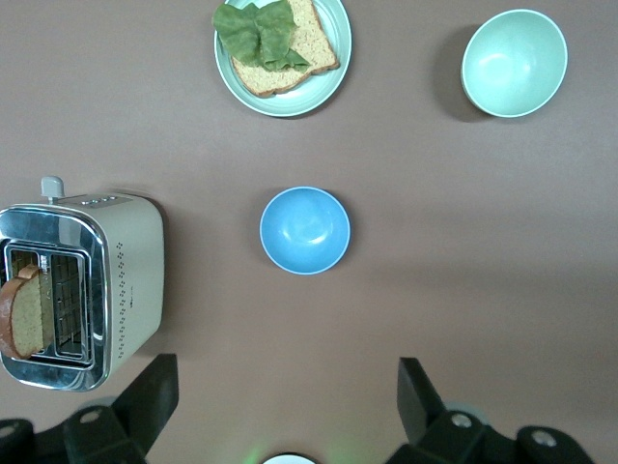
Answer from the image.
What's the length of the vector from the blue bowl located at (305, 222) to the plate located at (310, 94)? 0.197m
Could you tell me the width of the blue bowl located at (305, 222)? 0.137m
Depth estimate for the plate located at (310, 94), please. 0.563m
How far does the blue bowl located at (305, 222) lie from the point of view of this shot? 0.604m
